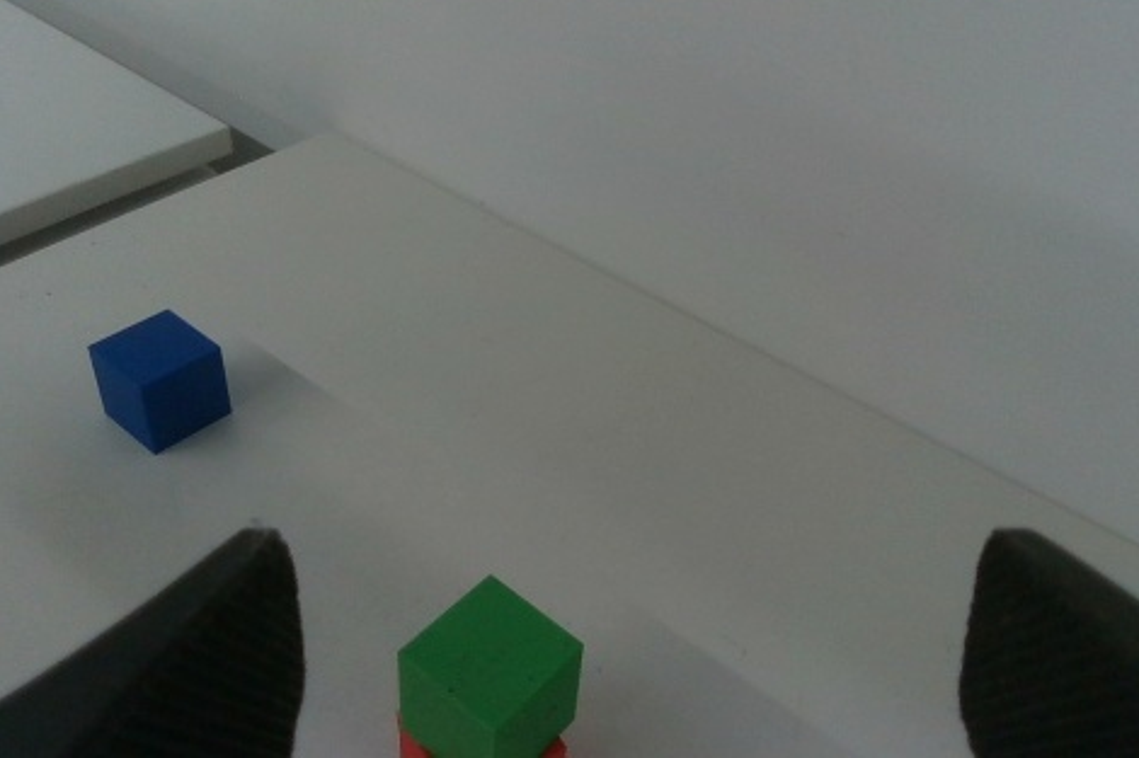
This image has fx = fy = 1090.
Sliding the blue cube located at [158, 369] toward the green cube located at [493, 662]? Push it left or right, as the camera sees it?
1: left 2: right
2: right
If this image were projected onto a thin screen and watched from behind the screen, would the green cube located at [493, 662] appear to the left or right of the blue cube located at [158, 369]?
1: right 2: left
2: left
